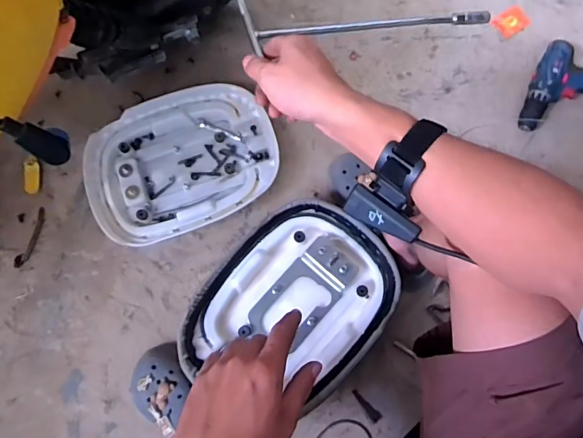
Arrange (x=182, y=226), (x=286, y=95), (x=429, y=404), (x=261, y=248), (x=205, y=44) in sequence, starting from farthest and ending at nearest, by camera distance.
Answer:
(x=205, y=44) > (x=182, y=226) > (x=261, y=248) > (x=429, y=404) > (x=286, y=95)

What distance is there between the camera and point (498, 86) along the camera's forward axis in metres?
0.86

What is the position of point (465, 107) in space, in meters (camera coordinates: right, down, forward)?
(0.342, -0.221, 0.867)

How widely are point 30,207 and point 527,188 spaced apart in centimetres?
87.2

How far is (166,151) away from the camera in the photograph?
892 millimetres

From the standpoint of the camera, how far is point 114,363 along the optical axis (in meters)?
0.81

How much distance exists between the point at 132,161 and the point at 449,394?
0.69 metres

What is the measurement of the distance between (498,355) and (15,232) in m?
0.84

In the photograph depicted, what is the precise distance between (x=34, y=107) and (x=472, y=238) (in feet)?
2.85

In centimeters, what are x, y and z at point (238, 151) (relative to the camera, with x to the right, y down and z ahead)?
(-10.0, -12.9, 87.8)

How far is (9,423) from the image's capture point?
786 mm

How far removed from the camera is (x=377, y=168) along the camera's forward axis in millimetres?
364

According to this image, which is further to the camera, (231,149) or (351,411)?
(231,149)

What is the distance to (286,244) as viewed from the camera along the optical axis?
76.7cm

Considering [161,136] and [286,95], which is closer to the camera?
[286,95]

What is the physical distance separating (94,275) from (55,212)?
14.8 centimetres

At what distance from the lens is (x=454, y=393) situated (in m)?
0.45

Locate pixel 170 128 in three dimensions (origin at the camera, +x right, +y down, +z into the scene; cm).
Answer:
(-23.2, -17.6, 90.1)

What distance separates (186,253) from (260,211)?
156 millimetres

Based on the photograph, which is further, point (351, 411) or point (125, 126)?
point (125, 126)

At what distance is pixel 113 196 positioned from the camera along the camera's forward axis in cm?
86.7

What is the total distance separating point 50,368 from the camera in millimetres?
811

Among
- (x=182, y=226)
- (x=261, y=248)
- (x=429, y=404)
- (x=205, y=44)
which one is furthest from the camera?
(x=205, y=44)
